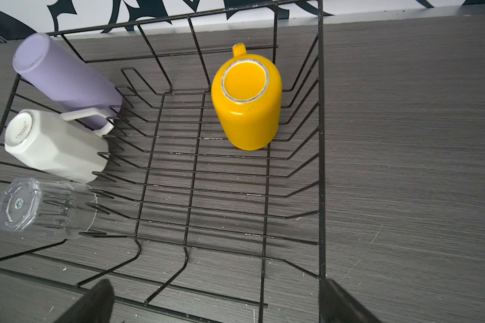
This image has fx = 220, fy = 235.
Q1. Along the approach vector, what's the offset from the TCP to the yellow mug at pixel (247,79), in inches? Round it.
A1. About 7 inches.

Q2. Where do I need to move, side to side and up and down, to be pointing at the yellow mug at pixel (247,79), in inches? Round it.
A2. 1 inch right; 2 inches up.

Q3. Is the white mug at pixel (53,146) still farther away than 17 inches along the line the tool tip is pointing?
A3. No.

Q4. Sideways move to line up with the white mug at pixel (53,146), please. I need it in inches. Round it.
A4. 8 inches left.

